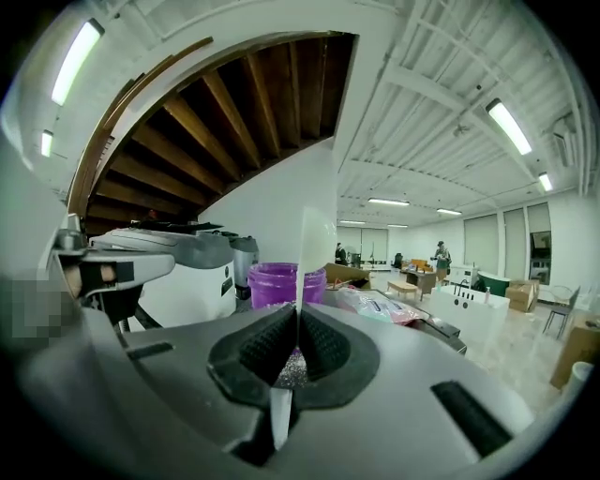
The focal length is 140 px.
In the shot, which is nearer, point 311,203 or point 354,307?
point 354,307

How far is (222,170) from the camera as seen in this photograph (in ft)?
4.144

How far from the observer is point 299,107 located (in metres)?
1.111

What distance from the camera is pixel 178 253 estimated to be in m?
0.363

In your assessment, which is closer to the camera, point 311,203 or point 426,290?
point 311,203

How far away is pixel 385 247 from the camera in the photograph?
4381mm

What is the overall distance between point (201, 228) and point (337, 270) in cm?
100.7

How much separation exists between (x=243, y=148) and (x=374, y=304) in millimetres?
1495

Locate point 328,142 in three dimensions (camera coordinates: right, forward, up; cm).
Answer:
(38.2, 164.6, 121.8)

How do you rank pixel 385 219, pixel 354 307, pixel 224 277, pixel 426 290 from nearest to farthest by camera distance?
pixel 354 307 < pixel 224 277 < pixel 426 290 < pixel 385 219

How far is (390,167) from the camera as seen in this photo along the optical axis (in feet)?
7.200

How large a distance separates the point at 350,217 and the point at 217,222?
364.1 cm

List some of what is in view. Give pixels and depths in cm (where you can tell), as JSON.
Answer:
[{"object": "white spoon", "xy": [301, 266]}, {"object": "tub", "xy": [287, 285], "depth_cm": 21.8}]

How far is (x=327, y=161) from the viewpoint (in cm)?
165.8

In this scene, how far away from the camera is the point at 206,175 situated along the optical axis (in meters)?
1.223

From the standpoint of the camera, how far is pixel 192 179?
3.677 feet

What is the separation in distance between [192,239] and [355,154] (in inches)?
97.91

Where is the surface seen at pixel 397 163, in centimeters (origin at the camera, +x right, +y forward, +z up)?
(176.4, 209.8, 130.3)
